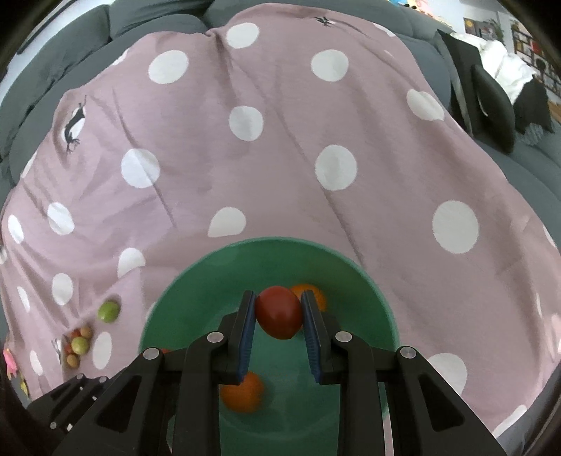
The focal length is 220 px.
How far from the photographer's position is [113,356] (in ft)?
0.75

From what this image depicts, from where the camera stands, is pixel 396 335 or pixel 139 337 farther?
pixel 139 337

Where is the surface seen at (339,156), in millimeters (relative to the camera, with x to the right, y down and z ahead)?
(89, -124, 294)

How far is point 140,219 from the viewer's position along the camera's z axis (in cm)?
31.9

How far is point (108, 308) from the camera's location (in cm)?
26.6

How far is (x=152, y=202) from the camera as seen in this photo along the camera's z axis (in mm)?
316

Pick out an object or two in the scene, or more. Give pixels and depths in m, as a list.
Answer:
- darker red tomato (280, 315): 0.106 m
- bowl (196, 270): 0.198 m

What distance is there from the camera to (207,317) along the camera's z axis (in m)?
0.22

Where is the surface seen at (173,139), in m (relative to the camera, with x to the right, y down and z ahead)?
(-0.167, -0.159, 0.287)

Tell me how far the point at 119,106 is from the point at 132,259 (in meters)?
0.27

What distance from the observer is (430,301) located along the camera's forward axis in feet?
0.67

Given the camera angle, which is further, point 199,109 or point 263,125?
point 263,125

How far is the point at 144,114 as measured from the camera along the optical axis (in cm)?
24.4

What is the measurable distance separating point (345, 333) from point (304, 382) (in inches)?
5.27

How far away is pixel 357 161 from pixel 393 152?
5.7cm

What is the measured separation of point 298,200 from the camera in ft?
1.08

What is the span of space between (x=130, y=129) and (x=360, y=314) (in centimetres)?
38.7

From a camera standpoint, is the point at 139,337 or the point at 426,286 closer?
the point at 426,286
